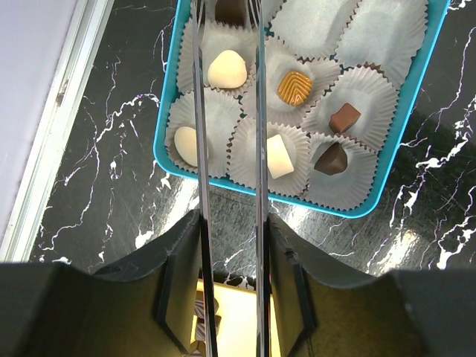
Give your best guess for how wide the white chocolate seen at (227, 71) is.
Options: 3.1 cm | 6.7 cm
3.1 cm
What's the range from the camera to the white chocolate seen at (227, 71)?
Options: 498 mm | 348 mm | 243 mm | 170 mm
243 mm
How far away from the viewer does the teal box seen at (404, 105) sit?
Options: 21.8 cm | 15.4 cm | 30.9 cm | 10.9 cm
21.8 cm
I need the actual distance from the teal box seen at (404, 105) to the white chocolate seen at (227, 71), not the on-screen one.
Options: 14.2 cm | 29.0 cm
14.2 cm
